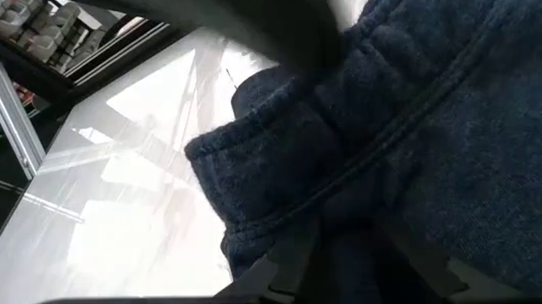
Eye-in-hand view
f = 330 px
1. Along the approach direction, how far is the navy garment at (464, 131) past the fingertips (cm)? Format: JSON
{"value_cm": 0.7}
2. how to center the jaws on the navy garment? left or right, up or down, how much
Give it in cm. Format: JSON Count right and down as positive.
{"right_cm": 3.8, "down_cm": -3.1}
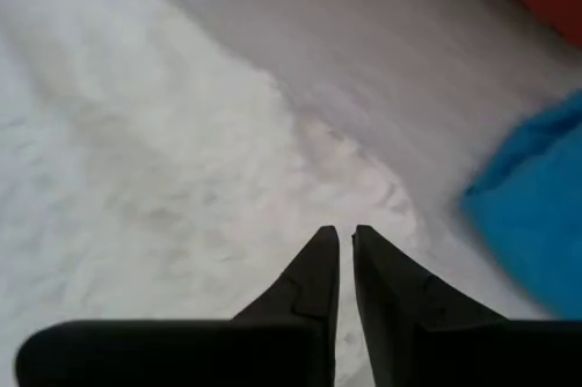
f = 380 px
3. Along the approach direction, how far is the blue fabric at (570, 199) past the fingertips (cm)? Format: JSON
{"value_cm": 12.2}
